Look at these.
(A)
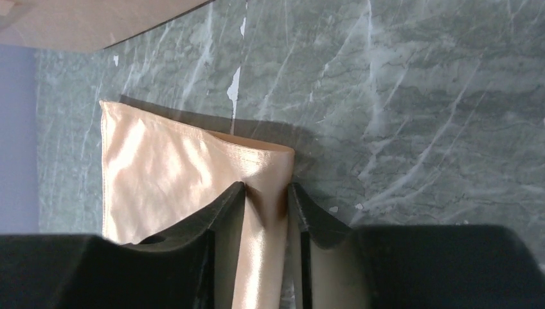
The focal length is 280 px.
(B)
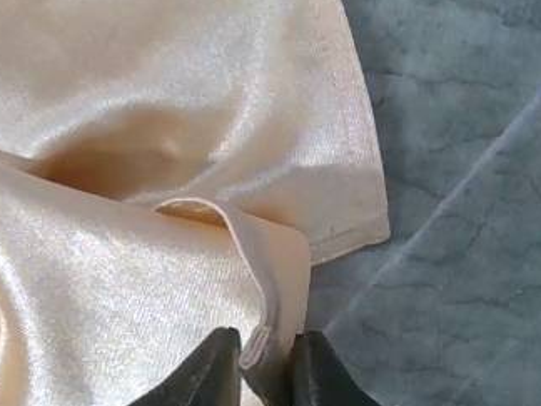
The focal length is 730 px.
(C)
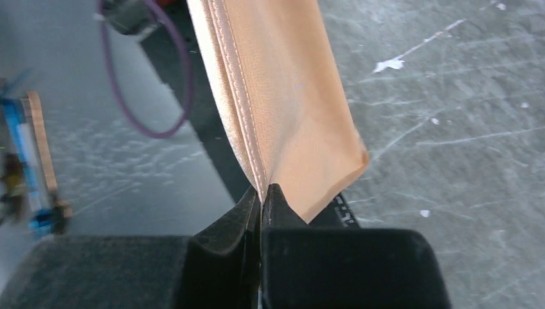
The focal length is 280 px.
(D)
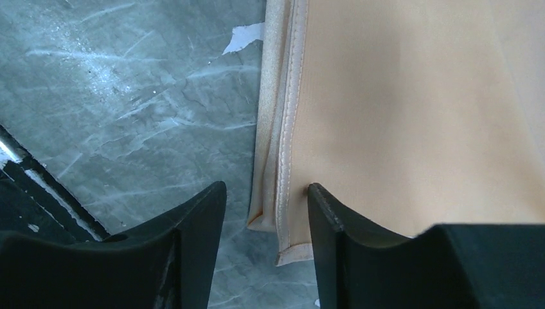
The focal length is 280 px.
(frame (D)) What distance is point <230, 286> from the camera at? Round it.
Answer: I'd say 7 in.
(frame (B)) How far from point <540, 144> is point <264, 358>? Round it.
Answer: Somewhere around 3 in.
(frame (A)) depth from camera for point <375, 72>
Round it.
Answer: 5 in from the camera.
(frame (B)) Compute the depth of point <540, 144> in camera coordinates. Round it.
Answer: Close to 6 in.
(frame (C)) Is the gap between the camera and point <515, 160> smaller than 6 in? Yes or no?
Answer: no
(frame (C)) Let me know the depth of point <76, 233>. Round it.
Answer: Point <76, 233> sits about 15 in away.
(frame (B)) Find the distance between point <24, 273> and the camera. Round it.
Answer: I'd say 6 in.
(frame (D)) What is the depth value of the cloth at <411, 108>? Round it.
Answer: I'd say 6 in.
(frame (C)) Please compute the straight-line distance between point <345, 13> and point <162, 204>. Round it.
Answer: Around 13 in, point to point.
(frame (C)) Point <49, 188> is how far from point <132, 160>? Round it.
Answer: Straight line: 5 in.
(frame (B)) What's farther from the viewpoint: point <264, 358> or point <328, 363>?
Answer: The more distant is point <264, 358>.
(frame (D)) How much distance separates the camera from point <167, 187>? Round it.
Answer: Close to 6 in.
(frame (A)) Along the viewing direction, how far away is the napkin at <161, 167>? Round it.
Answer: 9 in.
